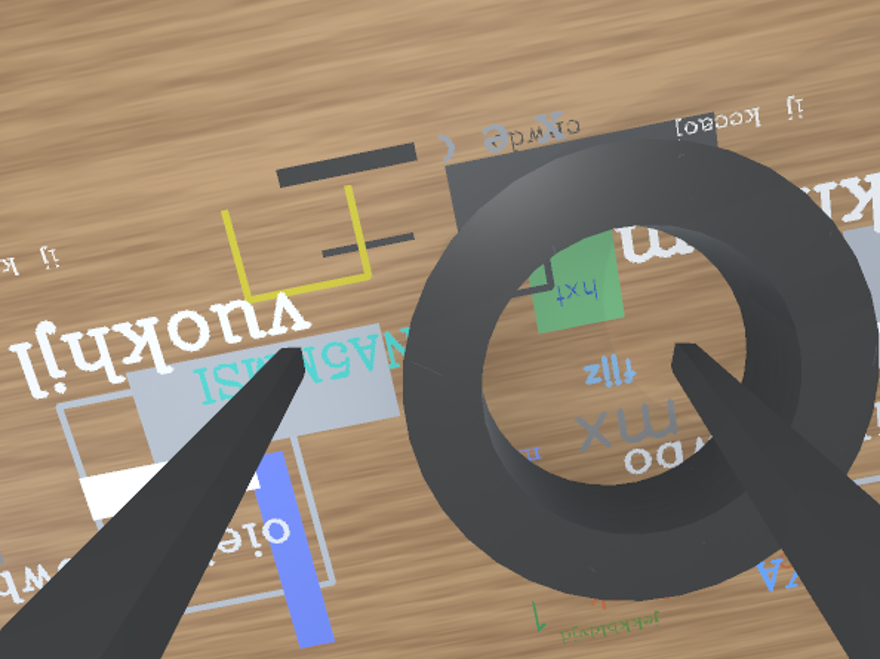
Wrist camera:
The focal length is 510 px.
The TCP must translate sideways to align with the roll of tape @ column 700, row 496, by 5.6 cm right.
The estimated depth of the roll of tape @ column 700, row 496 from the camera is 13.3 cm.
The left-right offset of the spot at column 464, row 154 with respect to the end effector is 0.6 cm left.
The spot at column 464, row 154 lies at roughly 13.4 cm from the camera.
